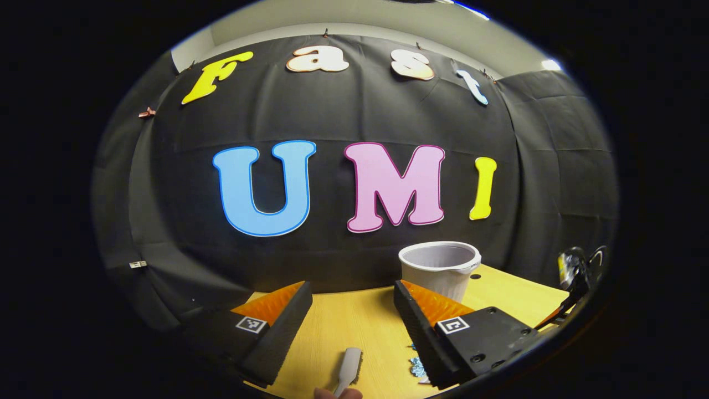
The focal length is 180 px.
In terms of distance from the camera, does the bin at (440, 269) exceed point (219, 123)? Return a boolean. false
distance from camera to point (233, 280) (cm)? about 49.1 centimetres
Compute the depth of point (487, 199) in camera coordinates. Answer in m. about 0.599 metres
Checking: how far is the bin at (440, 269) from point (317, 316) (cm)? about 42.6 centimetres
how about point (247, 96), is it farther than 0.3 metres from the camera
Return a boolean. true
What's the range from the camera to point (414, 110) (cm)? about 51.7 centimetres
